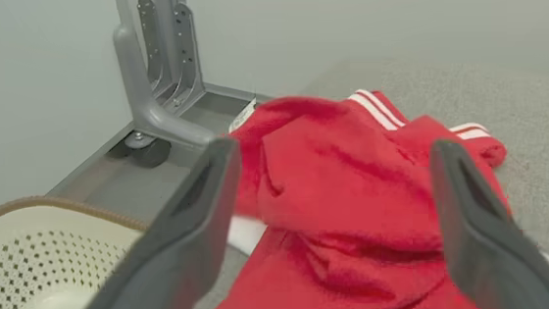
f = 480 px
**Question:** How far is the garment located at 344,262 from the spot at pixel 21,271? Use millimetres. Tell me briefly.
**Answer:** Straight line: 580 millimetres.

**Question:** What's the distance from my viewpoint to the spot at pixel 355,61? Use millimetres. Tell me briefly.
**Answer:** It's 480 millimetres away.

**Question:** Depth to the spot at pixel 5,256, please. Use millimetres. Tell me briefly.
**Answer:** Depth: 634 millimetres.

**Question:** Length of the straight line joining the spot at pixel 71,286 and the spot at pixel 66,110? Use millimetres. Tell me briefly.
**Answer:** Around 248 millimetres.

